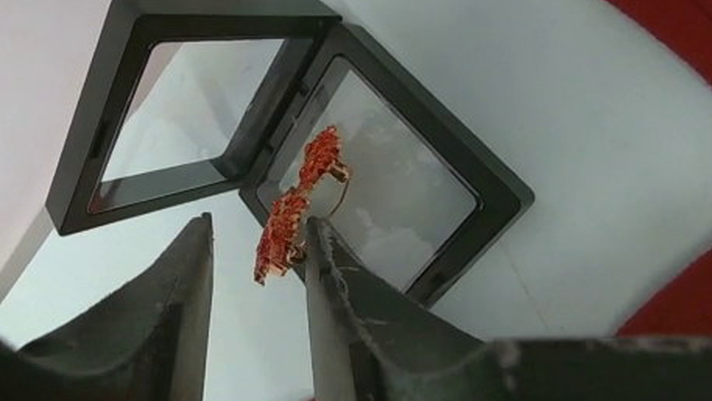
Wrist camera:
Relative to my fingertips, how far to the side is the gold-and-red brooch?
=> 0.5 cm right.
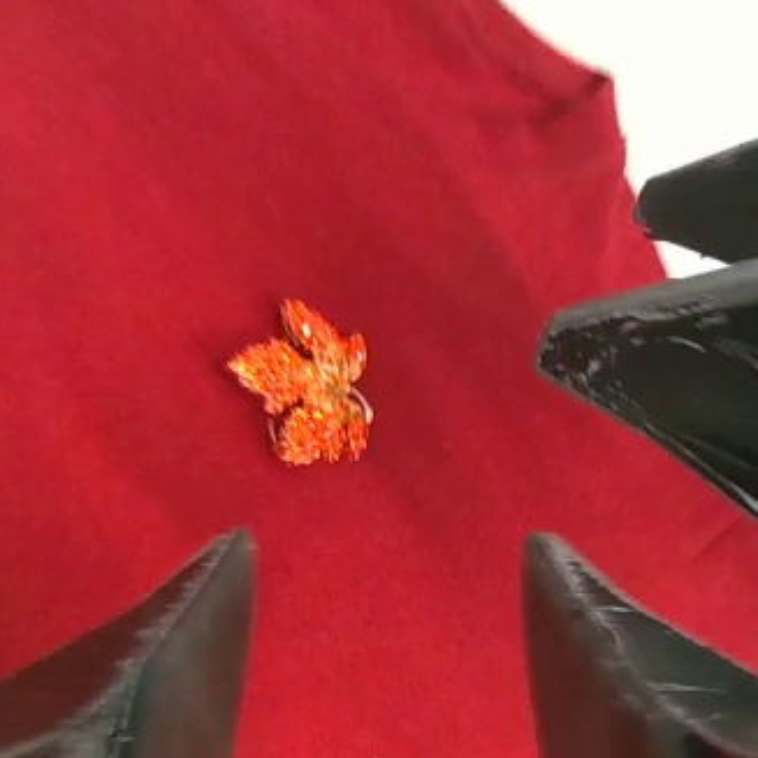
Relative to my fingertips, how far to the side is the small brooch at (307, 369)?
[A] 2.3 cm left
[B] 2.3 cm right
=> A
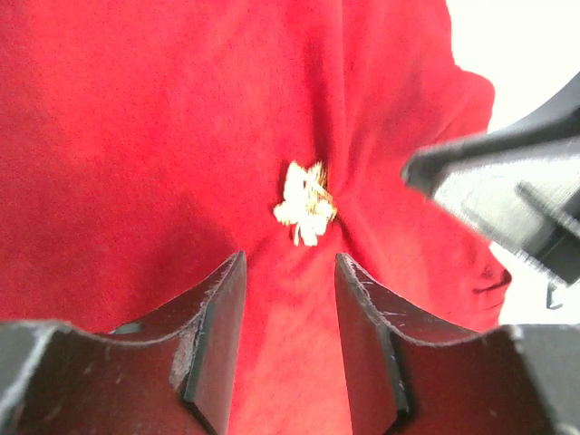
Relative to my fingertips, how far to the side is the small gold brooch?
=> 0.9 cm right.
